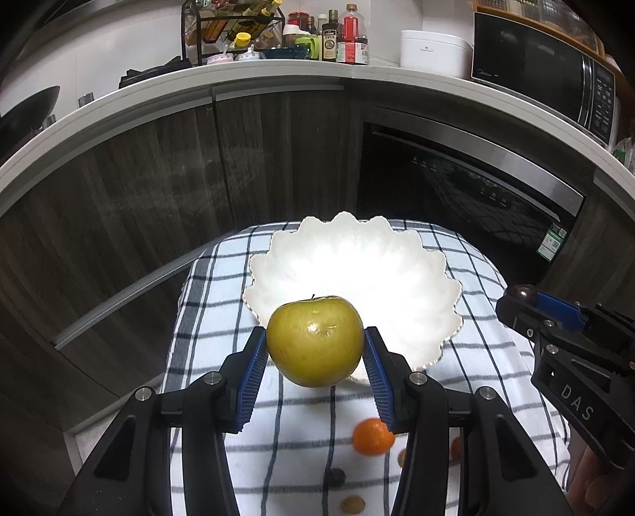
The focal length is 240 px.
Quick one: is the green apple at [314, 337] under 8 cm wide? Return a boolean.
True
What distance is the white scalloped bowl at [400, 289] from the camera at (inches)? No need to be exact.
14 in
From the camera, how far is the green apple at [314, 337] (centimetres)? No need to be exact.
10 cm
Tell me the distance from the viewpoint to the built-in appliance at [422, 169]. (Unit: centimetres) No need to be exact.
53 cm
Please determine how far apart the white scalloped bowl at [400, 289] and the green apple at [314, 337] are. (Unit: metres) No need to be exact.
0.30 m
